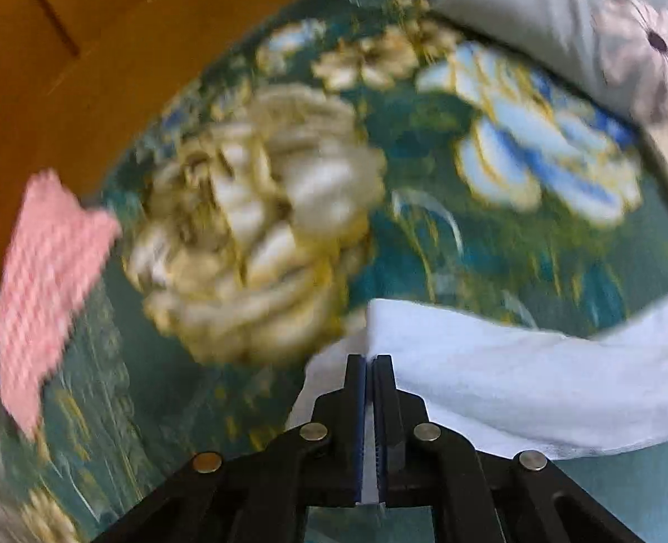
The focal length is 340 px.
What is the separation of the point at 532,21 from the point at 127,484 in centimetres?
46.7

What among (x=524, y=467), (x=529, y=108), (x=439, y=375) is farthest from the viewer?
(x=529, y=108)

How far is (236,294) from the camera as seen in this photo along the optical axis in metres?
0.18

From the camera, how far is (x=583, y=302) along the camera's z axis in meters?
0.15

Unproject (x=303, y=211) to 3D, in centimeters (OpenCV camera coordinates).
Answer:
(-1.7, -3.4, 19.1)

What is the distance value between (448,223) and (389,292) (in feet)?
0.17

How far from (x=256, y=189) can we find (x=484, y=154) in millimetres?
143

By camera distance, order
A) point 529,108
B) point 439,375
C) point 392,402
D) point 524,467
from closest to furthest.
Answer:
point 524,467 → point 392,402 → point 439,375 → point 529,108

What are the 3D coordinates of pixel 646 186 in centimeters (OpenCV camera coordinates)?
(22.5, -6.2, 16.7)

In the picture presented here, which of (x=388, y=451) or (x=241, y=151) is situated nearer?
(x=388, y=451)

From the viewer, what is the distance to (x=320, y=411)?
9.2cm

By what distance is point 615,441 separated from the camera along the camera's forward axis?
0.12 metres

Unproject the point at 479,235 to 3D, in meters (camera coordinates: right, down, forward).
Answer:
(0.079, -0.019, 0.175)

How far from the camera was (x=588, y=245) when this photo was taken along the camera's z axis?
163 millimetres

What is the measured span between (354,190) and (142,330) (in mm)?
154

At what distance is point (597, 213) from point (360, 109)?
6.72 inches

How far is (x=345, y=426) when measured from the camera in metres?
0.08

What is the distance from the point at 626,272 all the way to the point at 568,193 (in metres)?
0.06

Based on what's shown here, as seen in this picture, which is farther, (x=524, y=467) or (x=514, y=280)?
(x=514, y=280)

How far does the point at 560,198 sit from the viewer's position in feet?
0.58

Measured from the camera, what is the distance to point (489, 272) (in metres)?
0.17

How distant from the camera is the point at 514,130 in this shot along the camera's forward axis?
0.20m

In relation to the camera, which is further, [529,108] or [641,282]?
[529,108]
